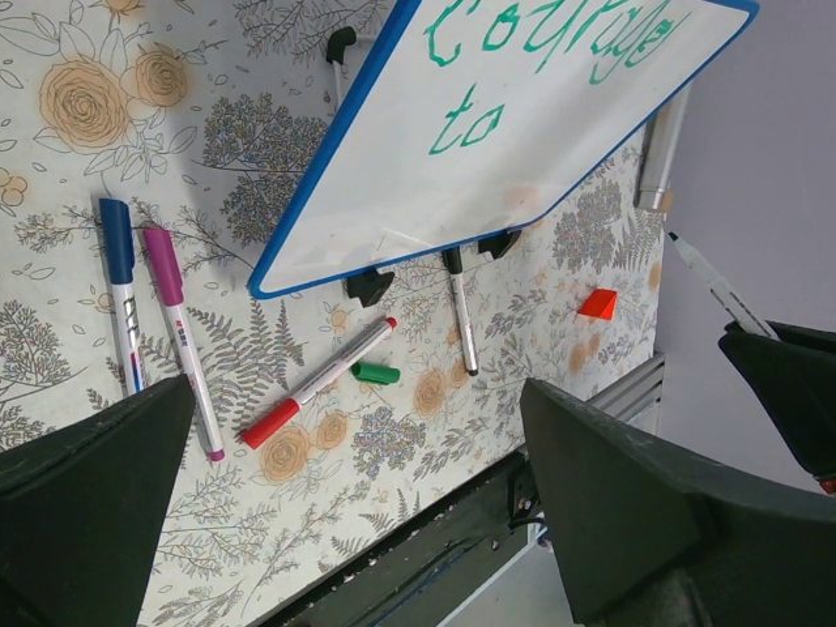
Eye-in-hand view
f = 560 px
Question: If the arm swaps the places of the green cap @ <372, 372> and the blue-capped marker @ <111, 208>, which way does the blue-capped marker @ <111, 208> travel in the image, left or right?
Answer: right

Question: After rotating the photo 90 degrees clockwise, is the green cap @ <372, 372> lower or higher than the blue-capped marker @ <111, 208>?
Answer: lower

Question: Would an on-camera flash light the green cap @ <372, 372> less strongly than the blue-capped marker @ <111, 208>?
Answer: yes

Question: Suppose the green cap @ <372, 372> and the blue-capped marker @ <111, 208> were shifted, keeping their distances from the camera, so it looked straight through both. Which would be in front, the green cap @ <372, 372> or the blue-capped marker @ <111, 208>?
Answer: the blue-capped marker

